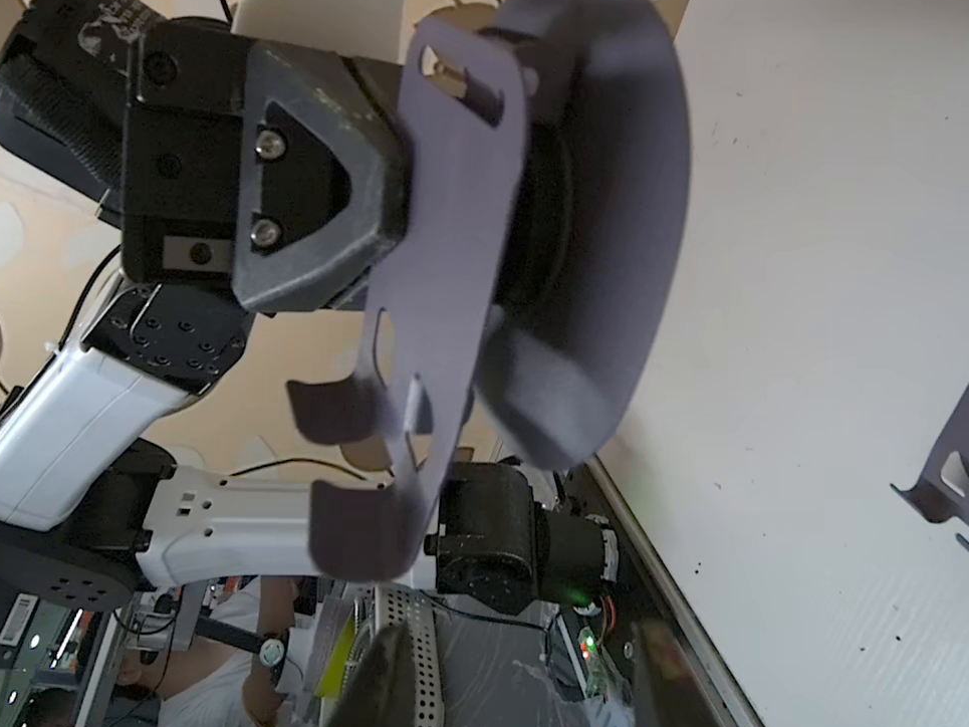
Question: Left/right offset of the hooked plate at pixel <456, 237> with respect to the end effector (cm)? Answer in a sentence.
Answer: Taken left-right from the claw, the hooked plate at pixel <456, 237> is located 1.1 centimeters left.

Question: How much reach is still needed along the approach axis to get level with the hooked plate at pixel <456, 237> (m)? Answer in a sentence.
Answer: The along-axis distance from the fingertips to the hooked plate at pixel <456, 237> works out to 0.036 meters.

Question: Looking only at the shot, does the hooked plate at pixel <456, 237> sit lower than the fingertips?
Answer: No.

